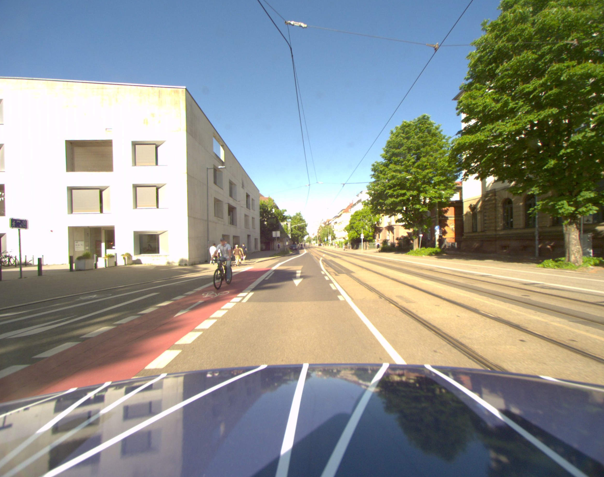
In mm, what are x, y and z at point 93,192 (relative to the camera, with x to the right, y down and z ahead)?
(-16106, -3539, 18709)

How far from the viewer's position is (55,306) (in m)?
7.28

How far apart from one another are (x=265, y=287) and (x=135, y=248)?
14863 mm

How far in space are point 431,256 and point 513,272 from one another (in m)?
12.2

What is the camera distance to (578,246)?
1155cm

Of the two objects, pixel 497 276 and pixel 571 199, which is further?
pixel 571 199

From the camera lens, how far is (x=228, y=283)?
355 inches

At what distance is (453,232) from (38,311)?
40.6 meters

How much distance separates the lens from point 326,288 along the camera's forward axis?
8.42 meters

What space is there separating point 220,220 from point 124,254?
30.5 ft

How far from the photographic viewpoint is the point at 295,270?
581 inches

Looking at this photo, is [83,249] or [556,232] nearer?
[556,232]

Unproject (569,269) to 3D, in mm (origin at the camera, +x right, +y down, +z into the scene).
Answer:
(13058, 1540, 11275)

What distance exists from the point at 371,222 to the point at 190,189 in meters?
45.1

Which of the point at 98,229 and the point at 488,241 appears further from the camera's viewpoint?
the point at 488,241

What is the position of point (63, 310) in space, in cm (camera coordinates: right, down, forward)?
(-663, 201, 666)

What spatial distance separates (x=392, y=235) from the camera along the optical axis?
5031cm

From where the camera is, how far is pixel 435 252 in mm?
26156

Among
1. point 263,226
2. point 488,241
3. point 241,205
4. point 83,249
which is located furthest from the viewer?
point 263,226

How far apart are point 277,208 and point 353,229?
69.1 ft

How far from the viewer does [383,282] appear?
30.0ft

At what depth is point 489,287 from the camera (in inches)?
311

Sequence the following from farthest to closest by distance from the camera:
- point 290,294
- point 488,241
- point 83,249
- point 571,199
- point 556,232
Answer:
point 488,241, point 83,249, point 556,232, point 571,199, point 290,294
